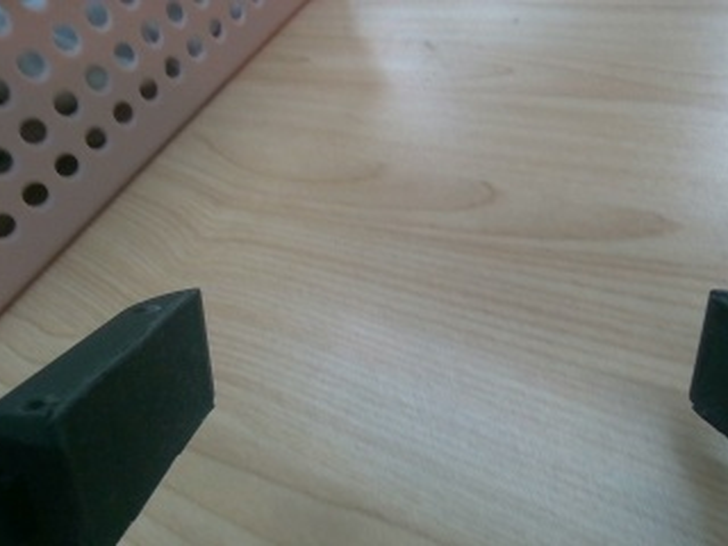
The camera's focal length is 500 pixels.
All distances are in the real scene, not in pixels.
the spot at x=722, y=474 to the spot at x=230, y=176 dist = 18 cm.
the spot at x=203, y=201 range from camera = 19 cm.
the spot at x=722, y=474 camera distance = 9 cm.
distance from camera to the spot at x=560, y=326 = 12 cm.
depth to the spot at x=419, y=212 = 16 cm.
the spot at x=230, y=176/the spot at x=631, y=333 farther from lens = The spot at x=230, y=176.
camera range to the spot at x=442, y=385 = 12 cm.
